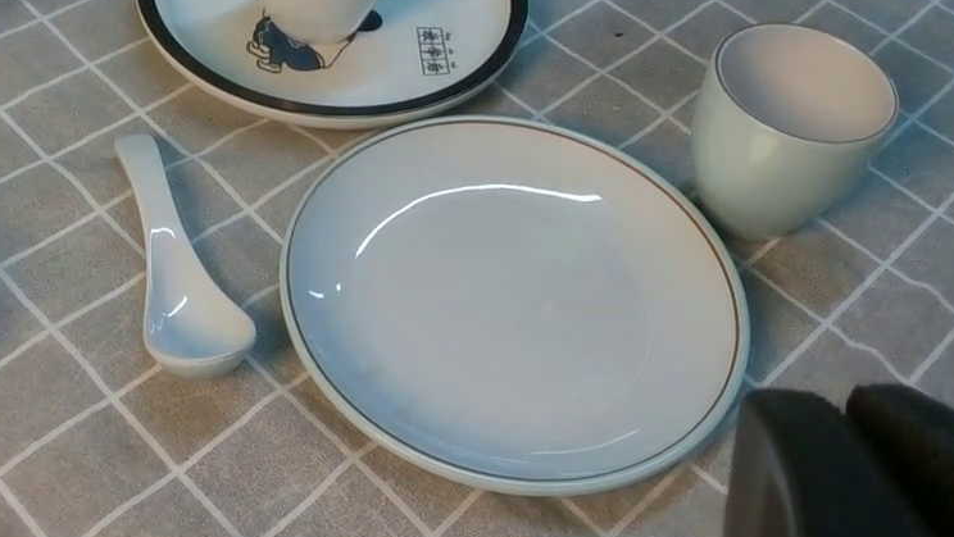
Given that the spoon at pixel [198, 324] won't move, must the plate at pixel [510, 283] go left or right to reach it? left
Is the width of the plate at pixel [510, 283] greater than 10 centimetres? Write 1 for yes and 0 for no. 1
